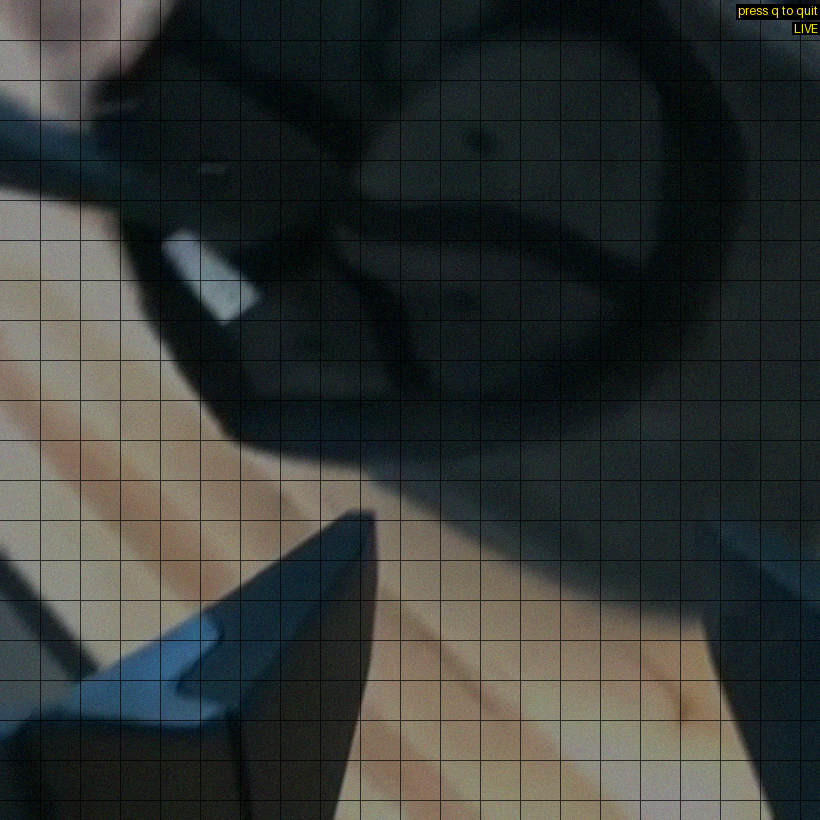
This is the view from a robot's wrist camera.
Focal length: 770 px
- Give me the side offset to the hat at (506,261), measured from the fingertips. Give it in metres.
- It's 0.002 metres left.
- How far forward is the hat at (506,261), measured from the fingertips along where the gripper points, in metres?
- I'd say 0.156 metres.
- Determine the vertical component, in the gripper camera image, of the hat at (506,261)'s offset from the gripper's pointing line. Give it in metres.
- A correction of 0.017 metres up.
